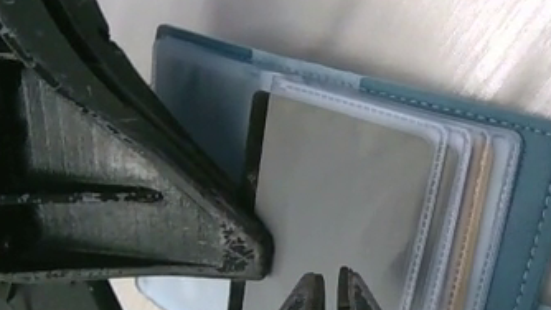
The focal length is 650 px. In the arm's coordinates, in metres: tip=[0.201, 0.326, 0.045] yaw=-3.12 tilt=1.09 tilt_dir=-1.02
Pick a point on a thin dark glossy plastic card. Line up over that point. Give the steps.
Thin dark glossy plastic card: pixel (348, 201)
Spot straight below the gripper: (397, 277)
Error right in the picture ~ -0.015 m
Error up in the picture ~ 0.019 m
Picture right, in the arm's axes = (cos(yaw), sin(yaw)) = (cos(-3.12), sin(-3.12)) = (-1.000, -0.022)
Picture up, in the arm's axes = (-sin(yaw), cos(yaw)) = (0.022, -1.000)
Move = error right * picture right + error up * picture up = -0.015 * (-1.000, -0.022) + 0.019 * (0.022, -1.000) = (0.015, -0.019) m
New position = tip + move = (0.201, 0.326) + (0.015, -0.019) = (0.216, 0.307) m
Distance to move = sqrt(0.015**2 + (-0.019)**2) = 0.024 m
Already lined up (within 0.02 m)? 0.024 >= 0.02, so no
